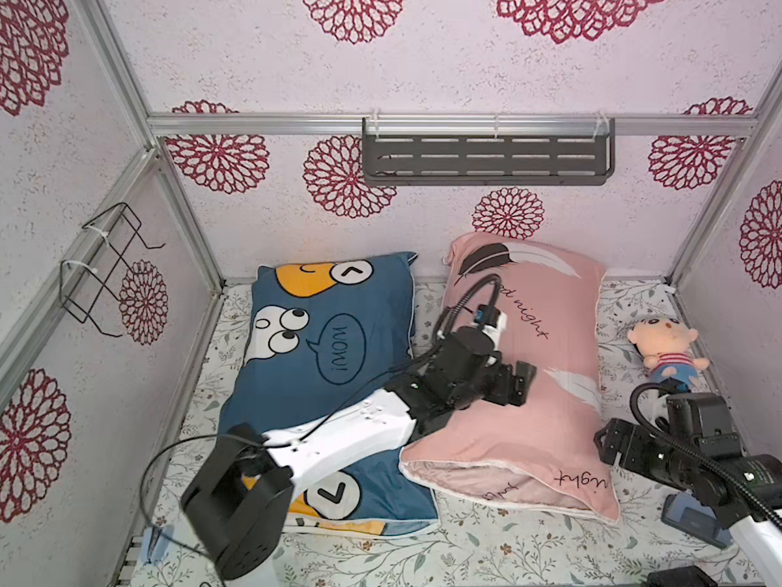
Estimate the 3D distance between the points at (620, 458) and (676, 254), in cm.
74.9
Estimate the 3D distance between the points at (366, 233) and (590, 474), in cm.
72.9
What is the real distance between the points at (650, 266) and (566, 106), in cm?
51.5
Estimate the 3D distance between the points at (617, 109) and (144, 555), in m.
1.177
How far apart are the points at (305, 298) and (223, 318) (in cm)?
23.8
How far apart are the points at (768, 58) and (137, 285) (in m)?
1.246
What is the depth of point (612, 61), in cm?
87.8
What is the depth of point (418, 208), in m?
1.129
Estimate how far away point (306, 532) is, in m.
0.838
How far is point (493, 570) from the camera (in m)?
0.810
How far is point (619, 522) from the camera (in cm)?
84.7
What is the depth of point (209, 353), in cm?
110.3
